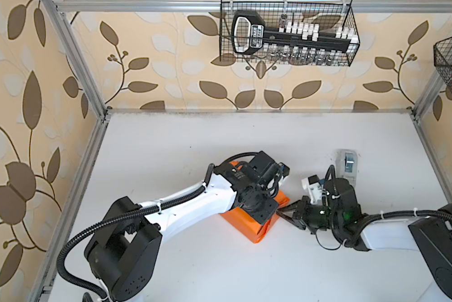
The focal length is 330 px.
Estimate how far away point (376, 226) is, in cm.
64.5
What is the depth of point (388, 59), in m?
1.090
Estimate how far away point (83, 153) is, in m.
1.176
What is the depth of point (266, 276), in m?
0.921
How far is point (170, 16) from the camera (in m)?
0.975
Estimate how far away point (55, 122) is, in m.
1.002
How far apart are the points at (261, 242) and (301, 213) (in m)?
0.160
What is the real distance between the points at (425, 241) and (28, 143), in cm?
92.1
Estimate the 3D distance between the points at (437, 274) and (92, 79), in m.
1.125
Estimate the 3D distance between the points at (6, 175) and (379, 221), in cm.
84.0
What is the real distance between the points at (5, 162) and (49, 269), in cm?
33.2
